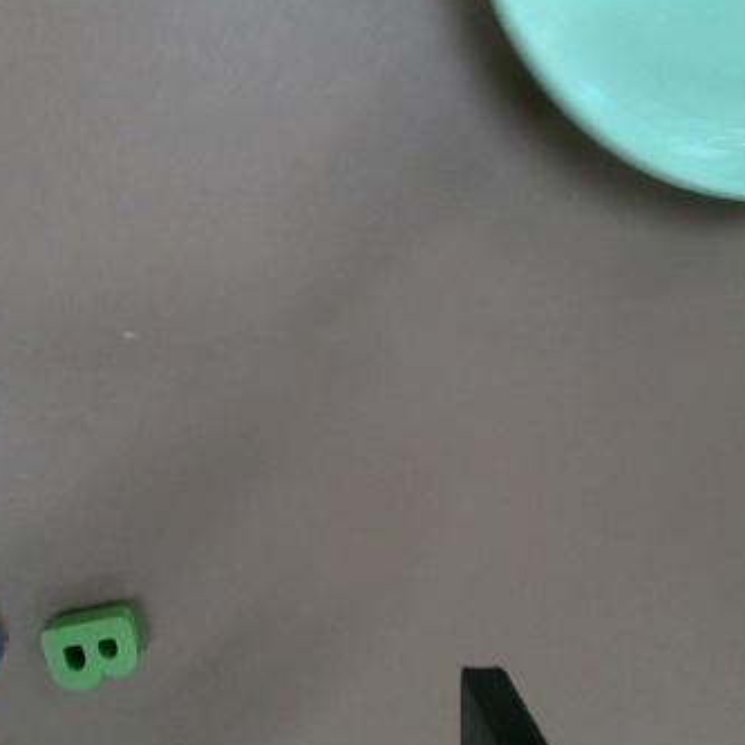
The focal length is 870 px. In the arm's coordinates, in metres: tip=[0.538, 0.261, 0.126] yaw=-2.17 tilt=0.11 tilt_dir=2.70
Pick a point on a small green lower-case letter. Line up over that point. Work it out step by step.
Small green lower-case letter: at (92, 645)
Where the gripper would land: (221, 463)
Gap right in the picture ≈ -0.046 m
Gap up in the picture ≈ -0.062 m
Picture right, in the arm's axes = (cos(yaw), sin(yaw)) = (cos(-2.17), sin(-2.17)) = (-0.564, -0.826)
Picture up, in the arm's axes = (-sin(yaw), cos(yaw)) = (0.826, -0.564)
Move = gap right * picture right + gap up * picture up = -0.046 * (-0.564, -0.826) + (-0.062) * (0.826, -0.564) = (-0.025, 0.073) m
Goal = tip + move = (0.538, 0.261) + (-0.025, 0.073) = (0.513, 0.334) m
Distance to move = sqrt((-0.025)^2 + 0.073^2) = 0.077 m
Lined up before moving (within 0.02 m)? 0.077 >= 0.02, so no
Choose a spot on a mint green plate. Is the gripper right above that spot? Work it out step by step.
Mint green plate: at (743, 3)
Where the gripper would land: (221, 463)
Gap right in the picture ≈ 0.162 m
Gap up in the picture ≈ 0.144 m
Picture right, in the arm's axes = (cos(yaw), sin(yaw)) = (cos(-2.17), sin(-2.17)) = (-0.564, -0.826)
Picture up, in the arm's axes = (-sin(yaw), cos(yaw)) = (0.826, -0.564)
Move = gap right * picture right + gap up * picture up = 0.162 * (-0.564, -0.826) + 0.144 * (0.826, -0.564) = (0.028, -0.215) m
Goal = tip + move = (0.538, 0.261) + (0.028, -0.215) = (0.566, 0.046) m
Distance to move = sqrt(0.028^2 + (-0.215)^2) = 0.217 m
Lined up (within 0.02 m)? 0.217 >= 0.02, so no
